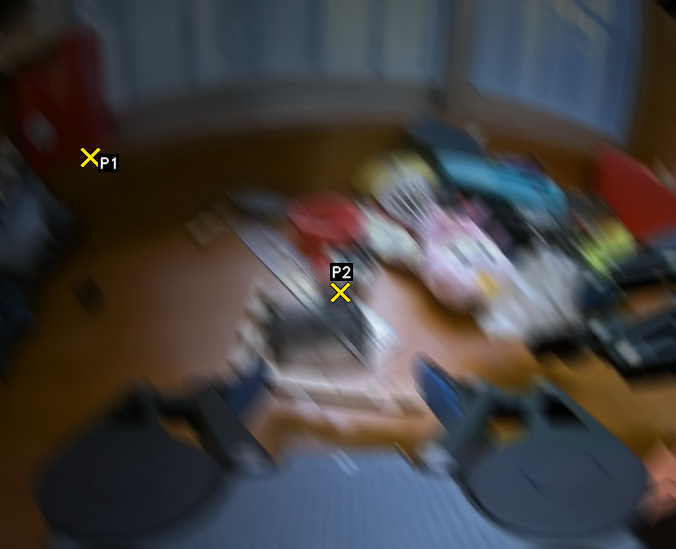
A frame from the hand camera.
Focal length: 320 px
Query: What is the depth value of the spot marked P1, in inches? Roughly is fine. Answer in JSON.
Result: {"result_in": 11}
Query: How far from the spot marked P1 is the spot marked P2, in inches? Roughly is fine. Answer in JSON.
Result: {"result_in": 14}
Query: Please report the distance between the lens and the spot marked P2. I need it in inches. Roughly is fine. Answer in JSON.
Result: {"result_in": 9}
